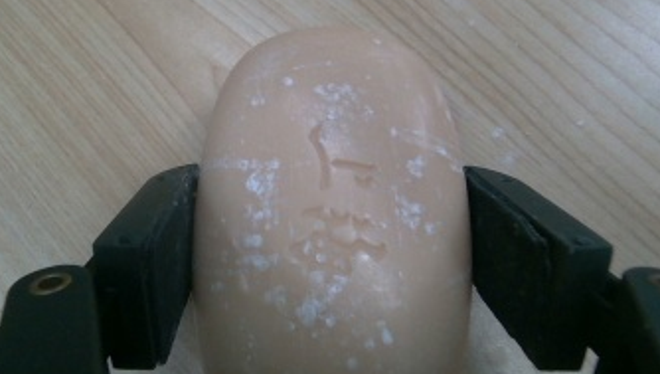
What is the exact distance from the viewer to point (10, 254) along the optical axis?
3.95 inches

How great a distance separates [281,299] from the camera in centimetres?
6.8

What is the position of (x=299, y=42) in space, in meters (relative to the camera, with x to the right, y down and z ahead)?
(-0.006, -0.029, 0.085)

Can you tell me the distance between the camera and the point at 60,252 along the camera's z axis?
3.99 inches

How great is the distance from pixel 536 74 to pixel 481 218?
0.063m

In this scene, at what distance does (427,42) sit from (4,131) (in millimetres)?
120

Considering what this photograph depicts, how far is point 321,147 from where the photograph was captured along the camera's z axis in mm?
74

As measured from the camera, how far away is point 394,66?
0.084 meters

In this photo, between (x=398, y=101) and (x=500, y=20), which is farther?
(x=500, y=20)

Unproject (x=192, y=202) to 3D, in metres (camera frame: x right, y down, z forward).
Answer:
(-0.026, 0.003, 0.081)

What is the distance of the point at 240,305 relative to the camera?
0.070 meters

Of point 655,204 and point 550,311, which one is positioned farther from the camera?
point 655,204

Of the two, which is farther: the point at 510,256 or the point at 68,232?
the point at 68,232

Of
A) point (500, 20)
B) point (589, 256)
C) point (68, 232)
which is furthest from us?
point (500, 20)

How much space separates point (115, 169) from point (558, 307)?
0.101 m

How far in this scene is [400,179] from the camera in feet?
0.245

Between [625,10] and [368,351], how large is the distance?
131 millimetres

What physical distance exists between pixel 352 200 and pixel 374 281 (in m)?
0.013

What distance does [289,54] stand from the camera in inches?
3.26

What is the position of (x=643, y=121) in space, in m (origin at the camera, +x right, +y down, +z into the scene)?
(0.085, -0.018, 0.123)

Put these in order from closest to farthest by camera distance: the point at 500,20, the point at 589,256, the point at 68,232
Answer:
the point at 589,256, the point at 68,232, the point at 500,20

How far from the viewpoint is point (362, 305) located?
6.8 centimetres

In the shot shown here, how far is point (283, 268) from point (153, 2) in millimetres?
98
